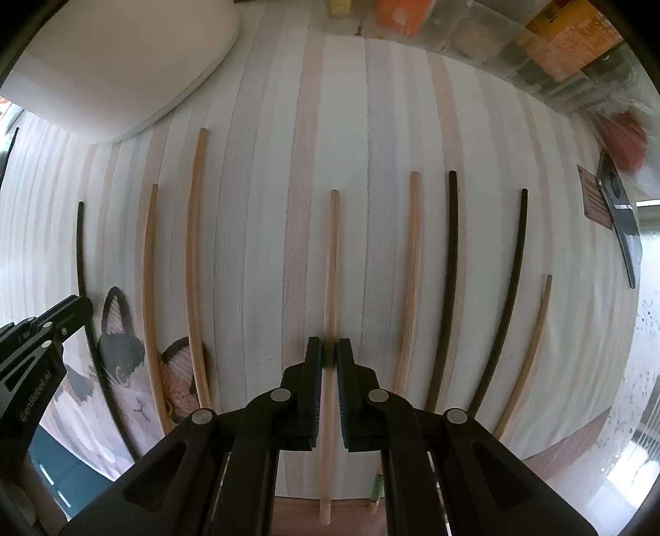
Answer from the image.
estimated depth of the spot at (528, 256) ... 5.7 in
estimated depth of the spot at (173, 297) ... 5.7 in
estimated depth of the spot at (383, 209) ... 5.5 in
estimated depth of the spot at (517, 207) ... 5.5 in
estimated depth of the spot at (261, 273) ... 5.7 in
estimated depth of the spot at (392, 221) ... 5.5 in
